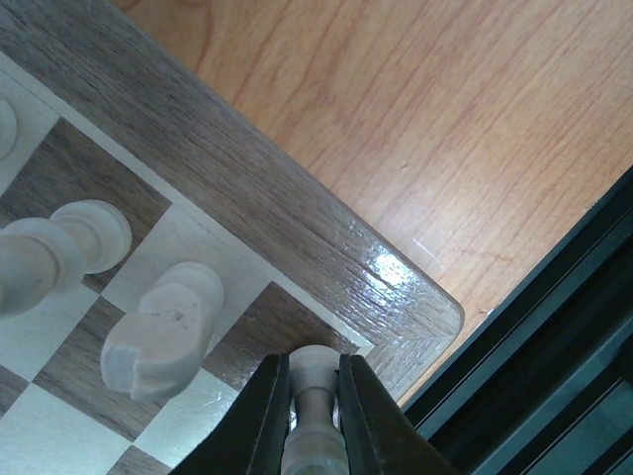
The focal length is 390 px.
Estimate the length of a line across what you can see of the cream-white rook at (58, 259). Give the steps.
True size ≈ 1.4 cm
Opposite edges: (39, 218), (72, 287)
Apparent size = sqrt((72 - 39)^2 + (287 - 218)^2) = 76 px
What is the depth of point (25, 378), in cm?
9.7
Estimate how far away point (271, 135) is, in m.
0.115
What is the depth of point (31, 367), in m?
0.097
